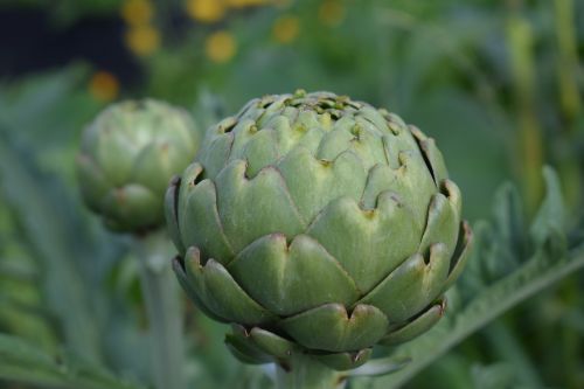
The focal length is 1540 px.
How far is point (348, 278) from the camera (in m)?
0.579
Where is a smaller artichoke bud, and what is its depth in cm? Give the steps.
Position in the image: (134, 161)
Edge pixels: (105, 224), (164, 103)
Size in the image = √((164 - 105)² + (224 - 103)²) = 135 px
Physical size ≈ 6.5 cm
Distance = focal length · physical size / size in the image = 1540 · 6.5 / 135 = 74.1 cm
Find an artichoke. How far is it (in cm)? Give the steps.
Position in the image: (318, 229)
Edge pixels: (166, 206), (467, 250)
Size in the image = √((467 - 166)² + (250 - 206)²) = 304 px
Physical size ≈ 11.6 cm
Distance = focal length · physical size / size in the image = 1540 · 11.6 / 304 = 58.8 cm
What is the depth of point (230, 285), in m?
0.585
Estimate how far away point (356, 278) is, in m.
0.581
